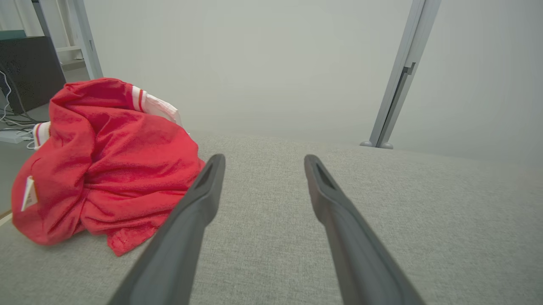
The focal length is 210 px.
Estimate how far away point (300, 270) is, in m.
0.193
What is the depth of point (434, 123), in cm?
64.7
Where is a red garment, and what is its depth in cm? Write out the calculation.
Pixel: (116, 166)
Edge pixels: (50, 244), (141, 112)
Span in pixels = sqrt((141 - 50)^2 + (244 - 112)^2) = 160 px
Physical span: about 15.9 cm
Distance from the camera = focal length * physical span / span in pixels = 210 * 15.9 / 160 = 20.9 cm
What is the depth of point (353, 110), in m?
0.666
